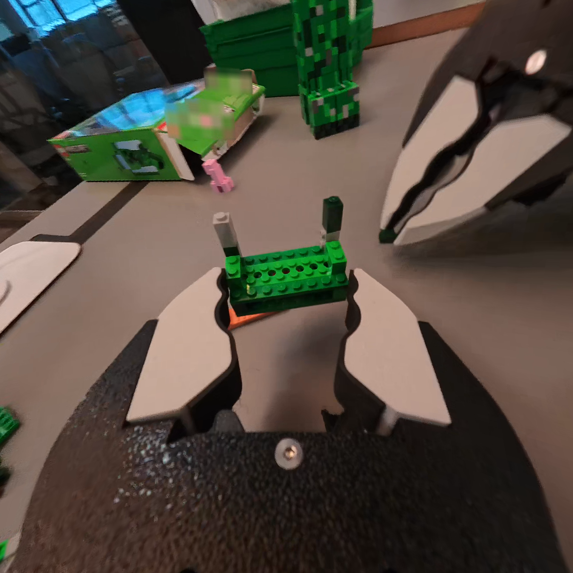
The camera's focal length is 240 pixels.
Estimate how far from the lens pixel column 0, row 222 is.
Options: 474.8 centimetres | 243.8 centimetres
243.8 centimetres
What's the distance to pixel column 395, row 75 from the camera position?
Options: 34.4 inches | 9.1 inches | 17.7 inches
17.7 inches
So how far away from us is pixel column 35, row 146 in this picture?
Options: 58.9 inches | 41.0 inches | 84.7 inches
84.7 inches
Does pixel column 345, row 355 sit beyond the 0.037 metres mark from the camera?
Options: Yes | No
Yes
